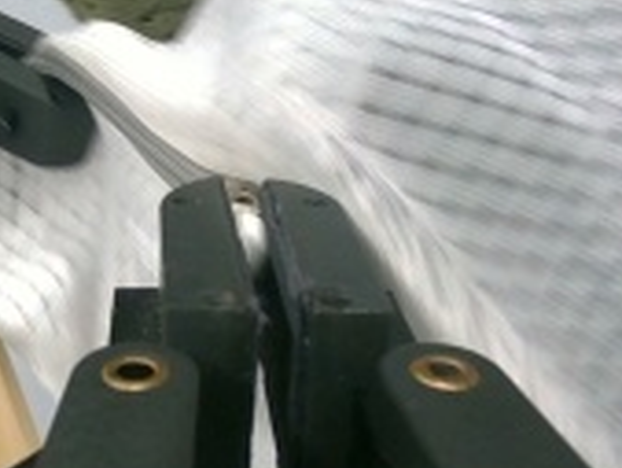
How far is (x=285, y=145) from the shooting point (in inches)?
5.15

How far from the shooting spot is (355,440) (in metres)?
0.081

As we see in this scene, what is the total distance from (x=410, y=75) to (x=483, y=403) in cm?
7.4

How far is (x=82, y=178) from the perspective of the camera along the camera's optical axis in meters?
0.193

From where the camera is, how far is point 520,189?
5.07 inches

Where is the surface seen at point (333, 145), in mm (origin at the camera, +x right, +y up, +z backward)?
(3, 14, -129)

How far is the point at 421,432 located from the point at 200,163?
0.083 m

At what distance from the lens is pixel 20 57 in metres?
0.190

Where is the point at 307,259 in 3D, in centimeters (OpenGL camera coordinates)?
(-0.1, -0.3, -8.8)

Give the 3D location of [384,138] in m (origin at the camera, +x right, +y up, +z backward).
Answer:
(0.011, 0.015, -0.131)

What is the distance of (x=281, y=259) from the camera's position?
0.091 metres

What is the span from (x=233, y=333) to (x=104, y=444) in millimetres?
21

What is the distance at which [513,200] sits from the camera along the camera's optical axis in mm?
129

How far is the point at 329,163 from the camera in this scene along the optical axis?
0.129 m

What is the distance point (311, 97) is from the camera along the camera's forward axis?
13.2 cm

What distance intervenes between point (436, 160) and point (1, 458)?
0.195 m
